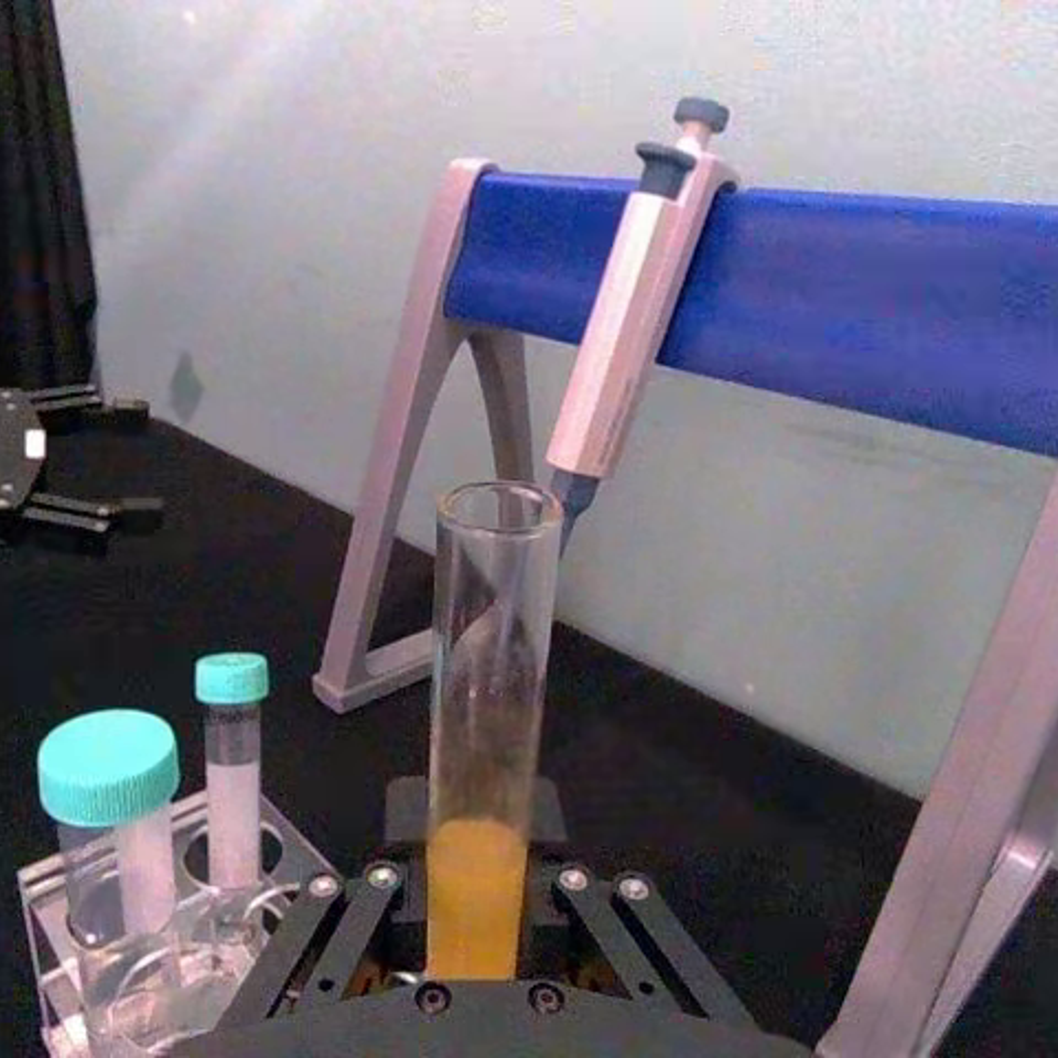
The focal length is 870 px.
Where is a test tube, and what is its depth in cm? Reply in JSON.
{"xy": [503, 560], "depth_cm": 11.0}
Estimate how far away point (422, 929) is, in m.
0.132
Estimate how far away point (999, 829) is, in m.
0.245
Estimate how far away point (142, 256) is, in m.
0.881
